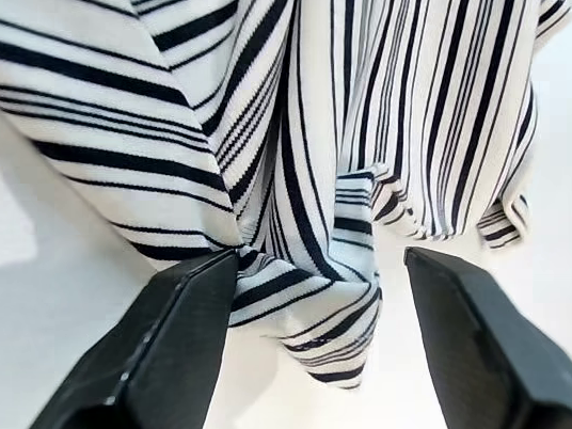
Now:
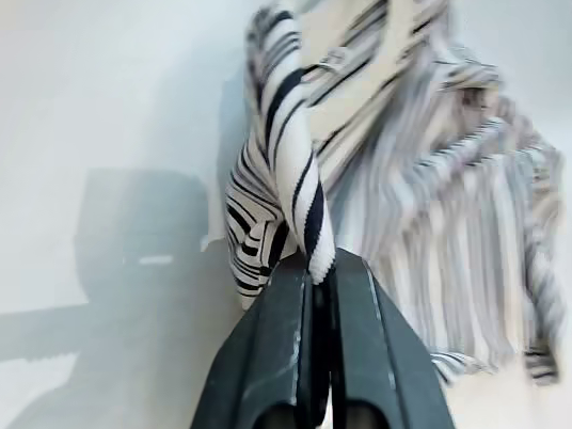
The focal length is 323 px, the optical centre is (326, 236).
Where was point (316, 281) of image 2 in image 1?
moved
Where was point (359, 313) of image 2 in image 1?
moved
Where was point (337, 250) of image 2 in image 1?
moved
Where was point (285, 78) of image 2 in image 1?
moved
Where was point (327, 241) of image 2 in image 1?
moved
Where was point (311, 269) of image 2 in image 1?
moved
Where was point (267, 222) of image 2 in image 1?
moved
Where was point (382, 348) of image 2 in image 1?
moved
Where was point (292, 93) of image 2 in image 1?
moved
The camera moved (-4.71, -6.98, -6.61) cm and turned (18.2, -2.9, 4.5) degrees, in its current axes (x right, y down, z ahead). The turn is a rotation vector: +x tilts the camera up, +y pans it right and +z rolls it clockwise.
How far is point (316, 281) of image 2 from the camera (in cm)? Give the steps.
Match in image 1: it moved, so can't triangulate
Estimated depth ≈ 7.6 cm
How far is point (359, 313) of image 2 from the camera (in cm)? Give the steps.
Match in image 1: it moved, so can't triangulate
Estimated depth ≈ 6.5 cm
